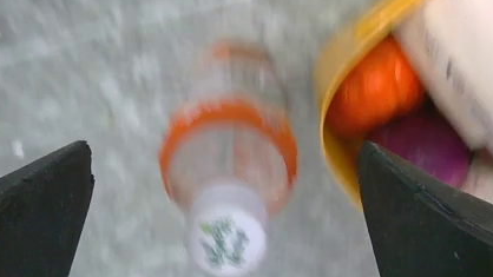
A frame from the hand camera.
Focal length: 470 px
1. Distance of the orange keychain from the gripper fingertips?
I'd need a view that shows the orange keychain, and this one doesn't.
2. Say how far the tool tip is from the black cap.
I don't see the black cap anywhere in the frame.
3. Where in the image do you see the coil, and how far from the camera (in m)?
This photo doesn't show any coil.
4. Locate the whitish cap and estimate the distance from the camera (m).
<227, 243>, 0.165 m
